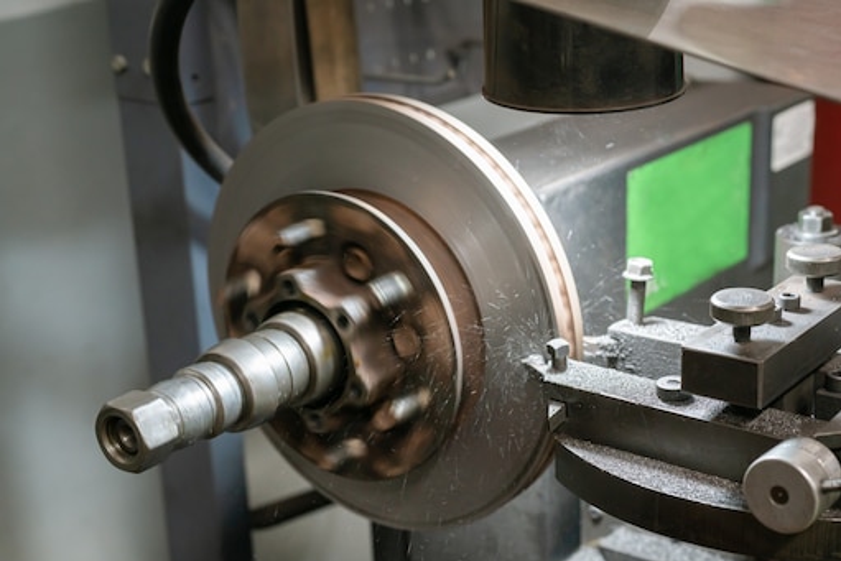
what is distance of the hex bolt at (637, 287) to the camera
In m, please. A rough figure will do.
1.54 meters
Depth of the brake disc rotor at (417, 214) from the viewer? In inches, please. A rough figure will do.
59 inches
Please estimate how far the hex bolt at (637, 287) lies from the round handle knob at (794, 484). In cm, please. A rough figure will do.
29 centimeters
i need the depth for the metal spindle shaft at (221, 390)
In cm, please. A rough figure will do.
144 centimeters
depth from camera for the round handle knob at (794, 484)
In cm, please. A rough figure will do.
130 centimeters
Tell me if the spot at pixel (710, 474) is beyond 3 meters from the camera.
no
